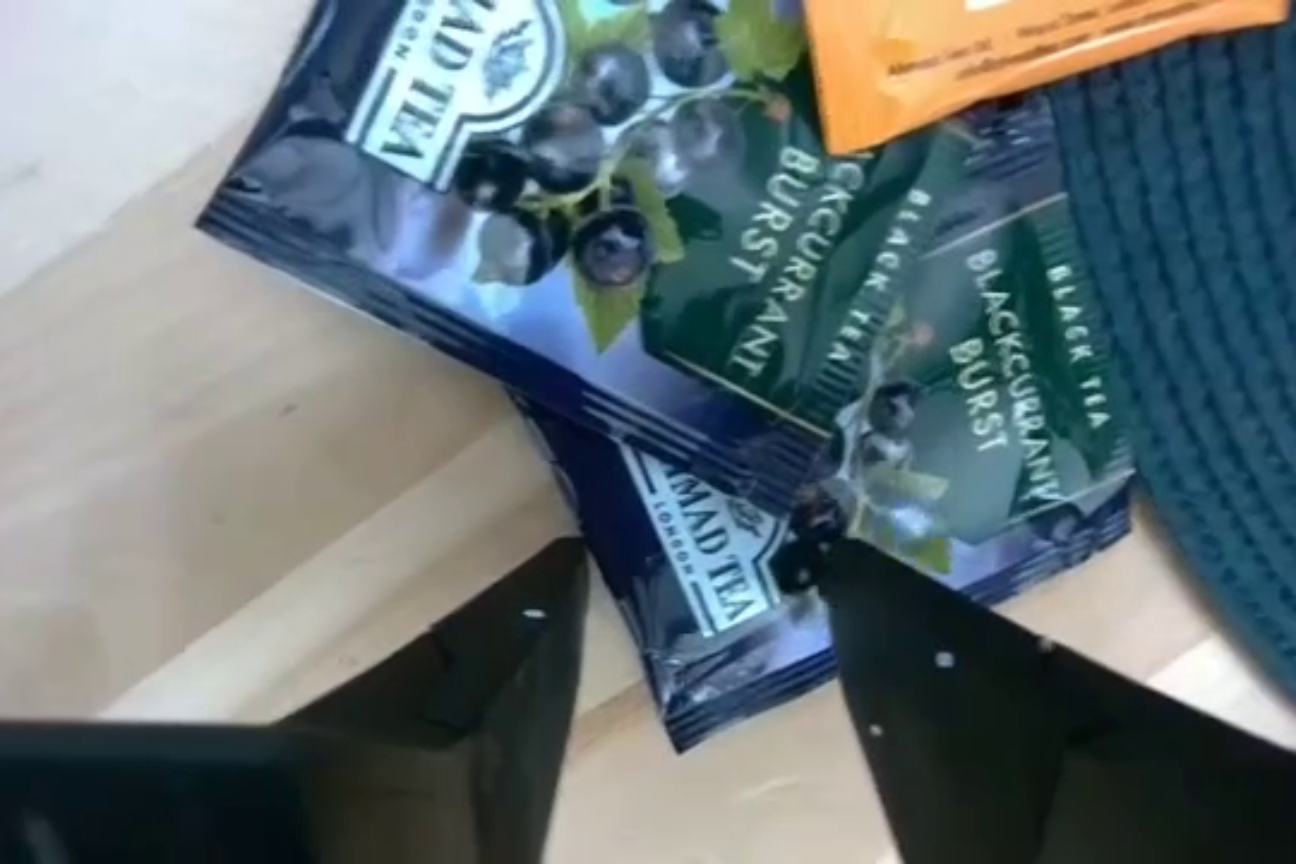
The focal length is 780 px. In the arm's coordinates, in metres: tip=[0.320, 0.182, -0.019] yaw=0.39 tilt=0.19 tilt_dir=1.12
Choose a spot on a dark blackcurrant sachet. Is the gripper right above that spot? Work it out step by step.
Dark blackcurrant sachet: at (848, 457)
Going straight down, the gripper lands at: (686, 574)
Offset right in the picture ~ 0.014 m
Offset up in the picture ~ 0.021 m
Picture right, in the arm's axes = (cos(yaw), sin(yaw)) = (cos(0.39), sin(0.39)) = (0.925, 0.380)
Picture up, in the arm's axes = (-sin(yaw), cos(yaw)) = (-0.380, 0.925)
Move = offset right * picture right + offset up * picture up = 0.014 * (0.925, 0.380) + 0.021 * (-0.380, 0.925) = (0.005, 0.025) m
Target = tip + move = (0.320, 0.182) + (0.005, 0.025) = (0.325, 0.207) m
Length of the move = sqrt(0.005**2 + 0.025**2) = 0.025 m
Lined up (within 0.02 m)? 0.025 >= 0.02, so no
